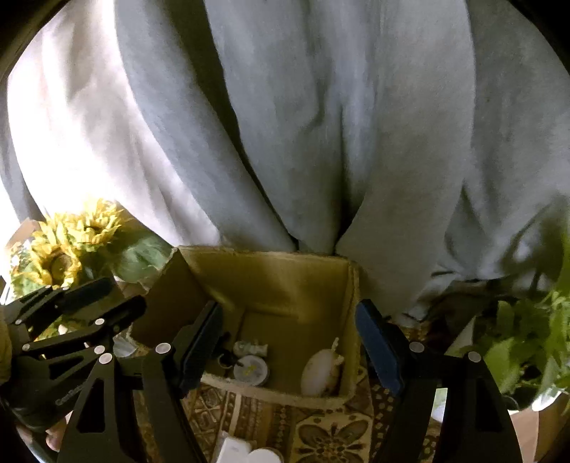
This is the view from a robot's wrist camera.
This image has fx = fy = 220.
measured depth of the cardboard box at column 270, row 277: 27.7 cm
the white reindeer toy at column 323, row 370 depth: 21.0 cm
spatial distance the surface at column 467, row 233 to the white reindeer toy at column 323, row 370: 23.8 cm
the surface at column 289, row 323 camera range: 33.0 cm
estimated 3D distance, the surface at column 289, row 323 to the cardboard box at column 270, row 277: 10.1 cm
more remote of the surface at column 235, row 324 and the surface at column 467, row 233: the surface at column 235, row 324
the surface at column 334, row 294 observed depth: 27.6 cm
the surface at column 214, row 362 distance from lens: 28.5 cm
